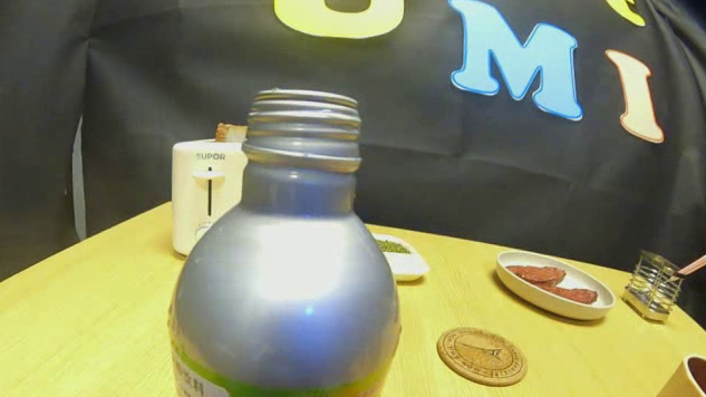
Query: Does the silver bottle seen at (282,317) lie beyond 3 cm of the camera?
Result: yes
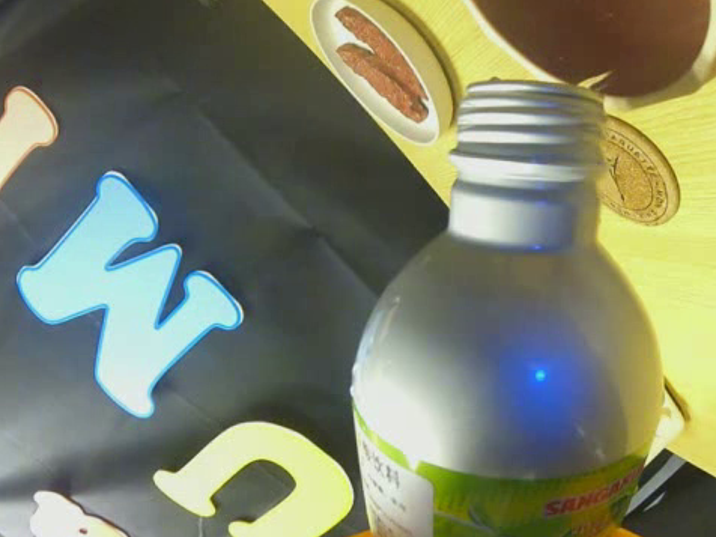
Query: Does the silver bottle seen at (506,381) lie beyond 10 cm of the camera?
Result: no
